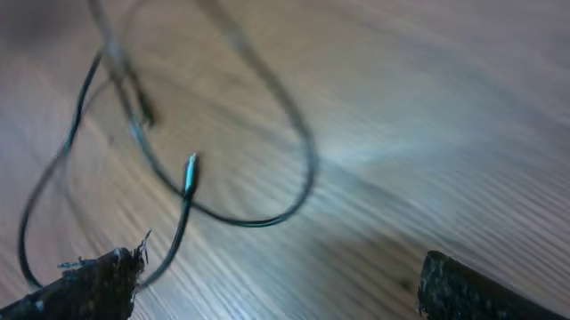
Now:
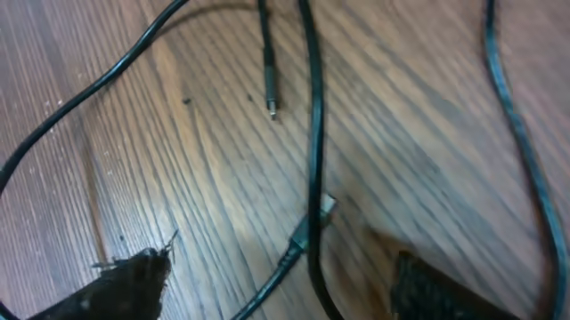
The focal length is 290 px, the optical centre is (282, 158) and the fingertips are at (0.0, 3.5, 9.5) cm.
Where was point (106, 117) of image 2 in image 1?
[73, 171]
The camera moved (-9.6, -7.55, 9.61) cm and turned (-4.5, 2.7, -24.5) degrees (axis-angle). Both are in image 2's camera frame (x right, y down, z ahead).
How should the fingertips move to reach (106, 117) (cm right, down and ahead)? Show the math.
Match in image 1: (73, 171)
Lens distortion: small
Corrected for the turn = (73, 171) rotated by (4.5, -2.7, 24.5) degrees = (68, 54)
Disparity in y = 54 - 117 = -63 px
Pixels from centre = 54 - 158 = -104 px
Depth = (focal length * move down - pixels from centre * move ahead) / disparity = (290 * (-7.55) - (-104) * 9.61) / (-63) = (-2189.5 - (-999.44)) / (-63) = -1190.06 / (-63) = 18.9 cm
Right of the camera = (x - centre x) * depth / focal length = (106 - 282) * 18.9 / 290 = -11.5 cm
Down from the camera = (y - centre y) * depth / focal length = (117 - 158) * 18.9 / 290 = -2.7 cm
Offset = (right, down, depth) - fingertips = (-11.5, -2.7, 18.9) - (0.0, 3.5, 9.5) = (-11.5, -6.2, 9.4) cm
Between the fingers? no
